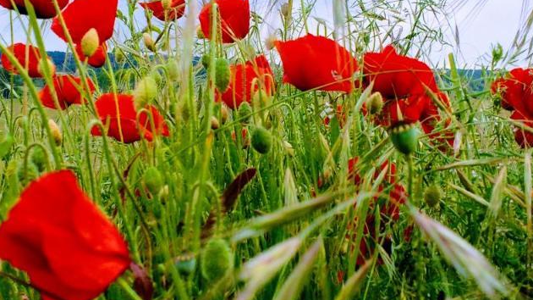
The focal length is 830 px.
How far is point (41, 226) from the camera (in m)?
0.357
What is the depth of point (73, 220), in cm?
35.6
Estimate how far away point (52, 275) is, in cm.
36.2
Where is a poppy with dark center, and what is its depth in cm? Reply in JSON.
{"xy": [62, 241], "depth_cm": 35.4}
